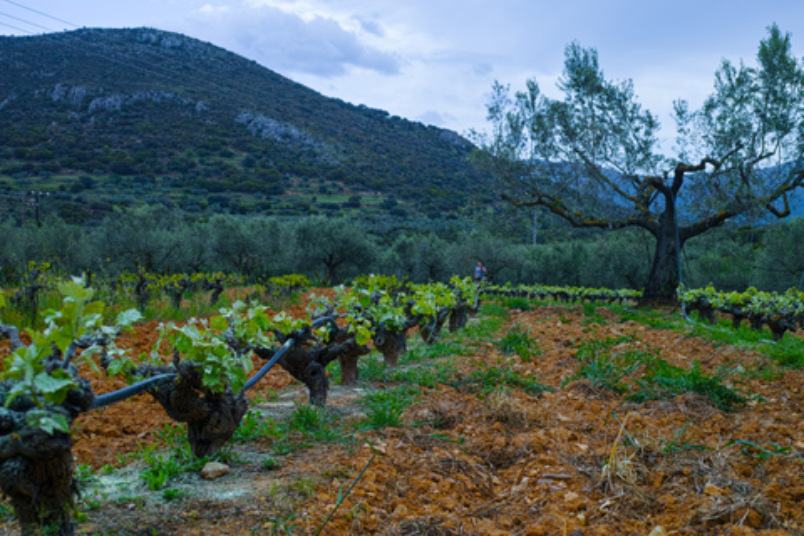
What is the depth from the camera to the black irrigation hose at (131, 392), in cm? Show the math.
Opposite edges: (90, 404), (176, 375)
Real size across the line of sight ≈ 40.8 cm
Size in pixels = √((176 - 90)² + (404 - 375)²) = 91 px
Focal length ≈ 530 px
Distance = focal length × real size / size in pixels = 530 × 40.8 / 91 = 237.6 cm
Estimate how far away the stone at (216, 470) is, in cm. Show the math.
Opposite edges: (199, 472), (229, 469)
Real size across the line of sight ≈ 15.5 cm
Size in pixels = √((229 - 199)² + (472 - 469)²) = 30 px
Distance = focal length × real size / size in pixels = 530 × 15.5 / 30 = 273.8 cm
